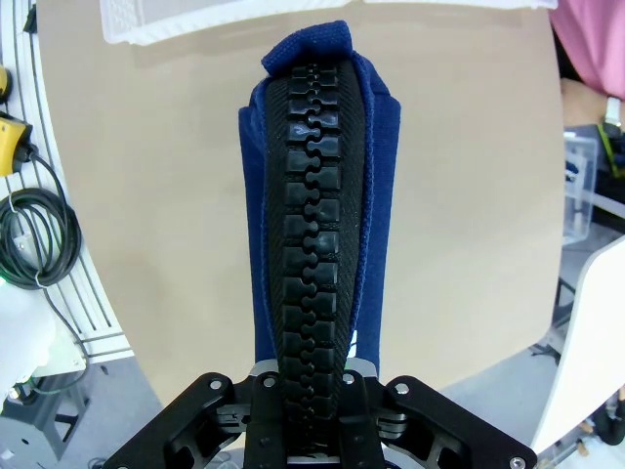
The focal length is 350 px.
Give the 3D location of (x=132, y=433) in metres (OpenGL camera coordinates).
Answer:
(-0.898, -0.955, -1.425)

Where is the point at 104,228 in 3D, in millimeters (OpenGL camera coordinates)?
(-207, 13, -312)

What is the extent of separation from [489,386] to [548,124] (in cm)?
193.6

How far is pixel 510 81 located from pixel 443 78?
9.8cm

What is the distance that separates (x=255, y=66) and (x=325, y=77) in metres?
0.249

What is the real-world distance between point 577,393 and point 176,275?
912 mm

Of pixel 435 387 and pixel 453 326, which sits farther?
pixel 435 387

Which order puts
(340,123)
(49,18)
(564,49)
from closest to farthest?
1. (340,123)
2. (49,18)
3. (564,49)

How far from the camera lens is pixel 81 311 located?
0.463 metres

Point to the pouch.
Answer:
[376,194]

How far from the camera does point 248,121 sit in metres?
0.121

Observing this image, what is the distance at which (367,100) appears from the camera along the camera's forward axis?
0.092 meters

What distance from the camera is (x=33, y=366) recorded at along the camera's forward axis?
0.401m

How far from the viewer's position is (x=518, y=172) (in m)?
0.386

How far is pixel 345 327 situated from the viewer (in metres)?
0.088

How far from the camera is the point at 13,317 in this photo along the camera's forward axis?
363mm

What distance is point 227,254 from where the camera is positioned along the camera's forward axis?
0.347m

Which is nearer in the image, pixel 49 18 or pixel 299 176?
pixel 299 176
